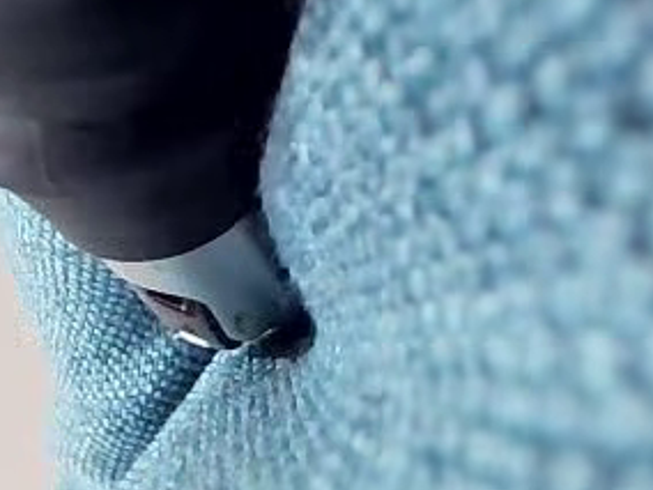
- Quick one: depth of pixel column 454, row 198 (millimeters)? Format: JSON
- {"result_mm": 41}
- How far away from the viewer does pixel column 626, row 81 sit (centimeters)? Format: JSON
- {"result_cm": 3.2}
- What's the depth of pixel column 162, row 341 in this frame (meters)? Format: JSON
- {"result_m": 0.092}
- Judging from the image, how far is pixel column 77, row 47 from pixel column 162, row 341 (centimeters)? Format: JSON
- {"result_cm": 5.3}
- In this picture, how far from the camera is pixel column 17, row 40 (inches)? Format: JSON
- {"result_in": 1.8}
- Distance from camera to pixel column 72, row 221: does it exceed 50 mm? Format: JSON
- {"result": true}
